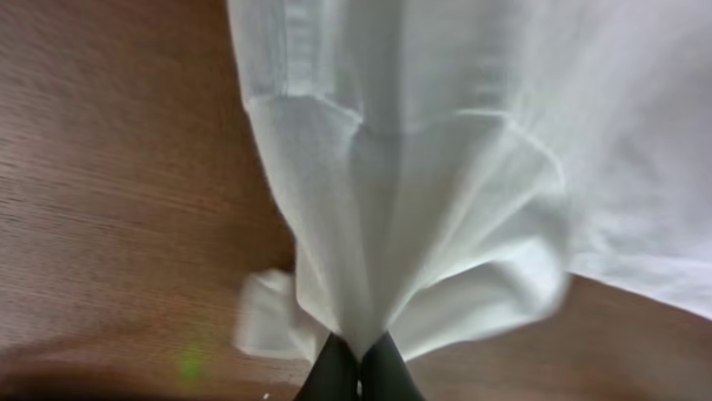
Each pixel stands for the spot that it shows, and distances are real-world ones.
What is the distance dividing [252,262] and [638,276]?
0.768 ft

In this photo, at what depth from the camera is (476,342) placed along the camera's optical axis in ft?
0.791

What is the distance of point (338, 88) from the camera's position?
15.2 centimetres

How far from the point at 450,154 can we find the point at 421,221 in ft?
0.115

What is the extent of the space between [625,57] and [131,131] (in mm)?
208

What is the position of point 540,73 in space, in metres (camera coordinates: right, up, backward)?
(0.080, 0.055, -0.163)

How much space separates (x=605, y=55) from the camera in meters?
0.163

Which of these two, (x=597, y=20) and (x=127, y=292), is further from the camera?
(x=127, y=292)

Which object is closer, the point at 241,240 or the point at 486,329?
the point at 241,240

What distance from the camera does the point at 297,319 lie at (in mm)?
205

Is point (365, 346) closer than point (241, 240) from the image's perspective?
Yes

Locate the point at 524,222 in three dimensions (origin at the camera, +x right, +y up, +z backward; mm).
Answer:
(89, -12, -200)

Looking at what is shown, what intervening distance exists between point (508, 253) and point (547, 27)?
0.113m

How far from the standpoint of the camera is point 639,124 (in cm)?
18.3

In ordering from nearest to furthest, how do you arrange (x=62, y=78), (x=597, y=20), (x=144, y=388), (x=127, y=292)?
(x=62, y=78) → (x=597, y=20) → (x=127, y=292) → (x=144, y=388)

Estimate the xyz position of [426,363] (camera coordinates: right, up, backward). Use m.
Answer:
(0.046, -0.105, -0.245)

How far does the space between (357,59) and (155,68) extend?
73 mm

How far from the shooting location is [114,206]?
15.9 centimetres

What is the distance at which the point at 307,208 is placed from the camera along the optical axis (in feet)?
0.553

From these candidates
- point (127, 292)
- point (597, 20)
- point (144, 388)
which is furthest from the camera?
point (144, 388)

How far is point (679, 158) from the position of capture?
0.195m

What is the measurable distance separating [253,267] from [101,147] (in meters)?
0.080

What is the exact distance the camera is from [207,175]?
15.8 cm
